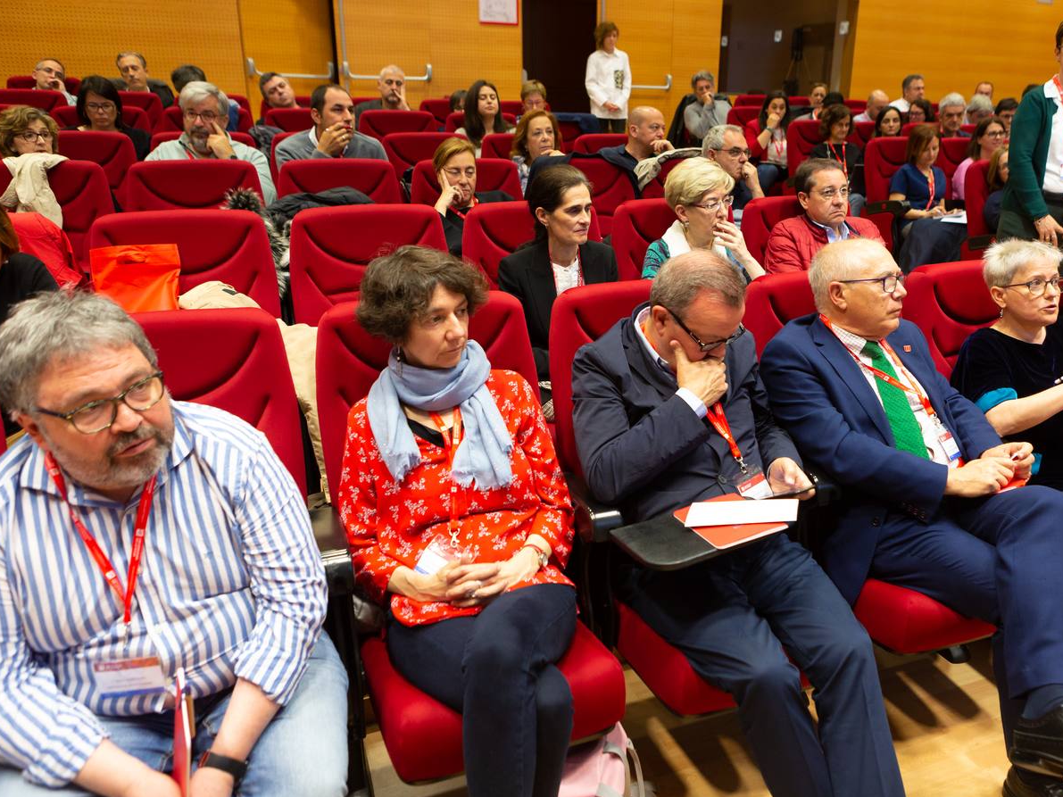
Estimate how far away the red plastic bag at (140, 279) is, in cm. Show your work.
Opposite edges: (91, 278), (179, 278)
Physical size ≈ 24.4 cm
Apparent size = 179 - 91 = 88 px
Focal length ≈ 850 px
Distance from the camera = focal length × physical size / apparent size = 850 × 24.4 / 88 = 235.7 cm
